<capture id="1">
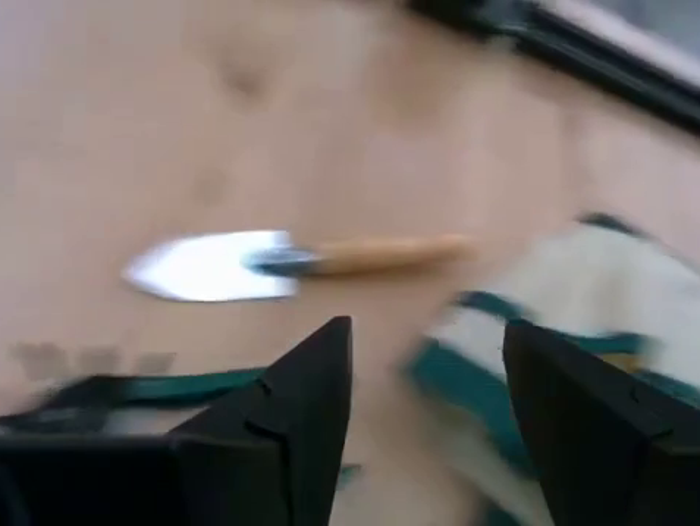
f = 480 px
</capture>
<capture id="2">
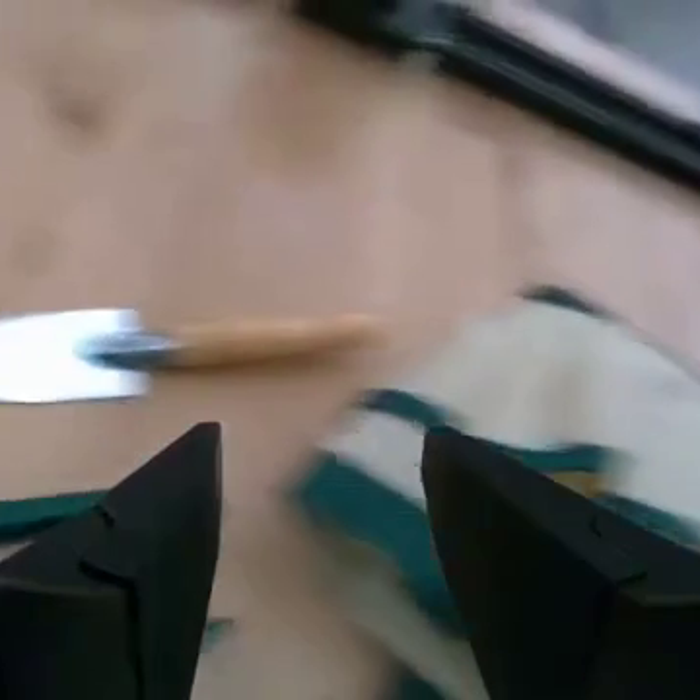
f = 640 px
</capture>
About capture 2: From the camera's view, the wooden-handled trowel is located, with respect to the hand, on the left.
